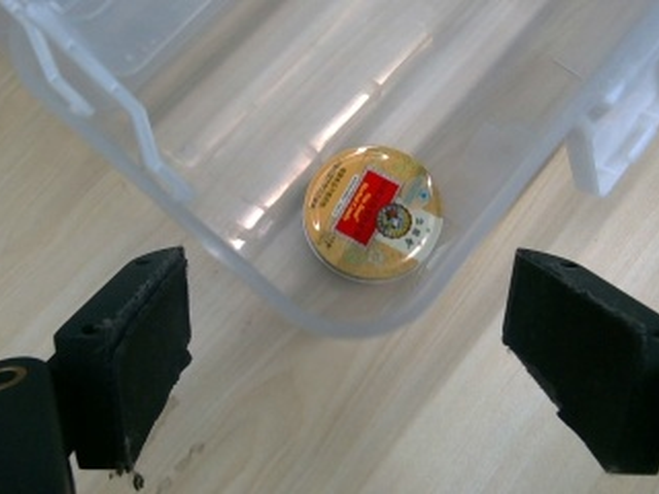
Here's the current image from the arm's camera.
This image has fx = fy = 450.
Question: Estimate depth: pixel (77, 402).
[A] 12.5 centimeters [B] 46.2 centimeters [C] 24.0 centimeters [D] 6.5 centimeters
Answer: [D] 6.5 centimeters

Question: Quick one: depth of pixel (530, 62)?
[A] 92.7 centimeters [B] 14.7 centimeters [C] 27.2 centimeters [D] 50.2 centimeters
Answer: [C] 27.2 centimeters

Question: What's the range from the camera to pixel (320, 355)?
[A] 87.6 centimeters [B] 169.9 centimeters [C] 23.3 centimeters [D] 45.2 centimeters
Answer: [C] 23.3 centimeters

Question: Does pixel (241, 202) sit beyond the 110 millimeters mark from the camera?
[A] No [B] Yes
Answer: [B] Yes

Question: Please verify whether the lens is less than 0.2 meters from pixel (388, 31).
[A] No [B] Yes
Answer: [A] No

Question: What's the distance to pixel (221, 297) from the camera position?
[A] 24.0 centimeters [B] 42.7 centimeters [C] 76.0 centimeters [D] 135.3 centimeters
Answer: [A] 24.0 centimeters

